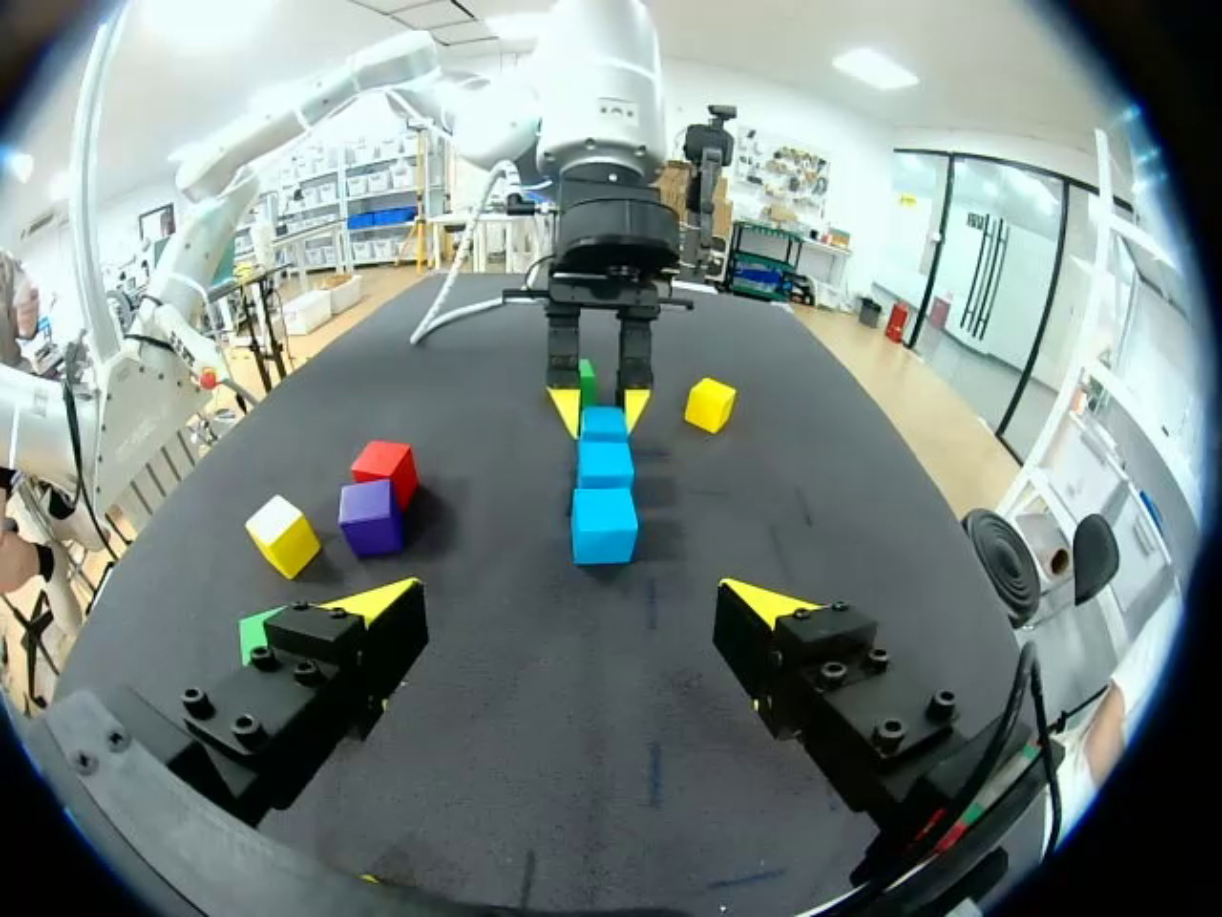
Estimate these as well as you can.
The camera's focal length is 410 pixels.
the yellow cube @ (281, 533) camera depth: 164 millimeters
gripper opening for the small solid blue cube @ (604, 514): 32 millimeters
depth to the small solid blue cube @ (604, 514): 202 millimeters
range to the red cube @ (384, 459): 220 millimeters
